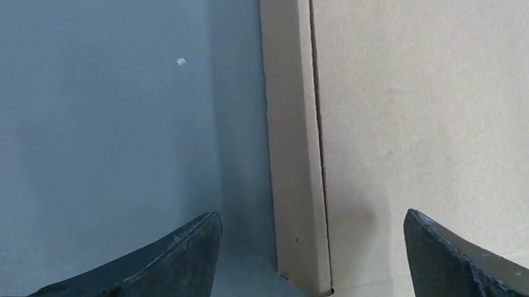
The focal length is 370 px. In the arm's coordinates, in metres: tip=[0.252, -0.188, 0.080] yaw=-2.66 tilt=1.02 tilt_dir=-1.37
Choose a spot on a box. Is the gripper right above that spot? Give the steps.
Box: pixel (438, 76)
Where the gripper would land: (302, 219)
Error right in the image ≈ 0.066 m
Error up in the image ≈ 0.068 m
Image right, in the arm's axes = (cos(yaw), sin(yaw)) = (cos(-2.66), sin(-2.66)) = (-0.886, -0.463)
Image up, in the arm's axes = (-sin(yaw), cos(yaw)) = (0.463, -0.886)
Move = error right · image right + error up · image up = 0.066 · (-0.886, -0.463) + 0.068 · (0.463, -0.886) = (-0.027, -0.091) m
Target = tip + move = (0.252, -0.188) + (-0.027, -0.091) = (0.225, -0.279) m
Distance to move = √((-0.027)² + (-0.091)²) = 0.095 m
Lined up (within 0.02 m)? 0.095 ≥ 0.02, so no
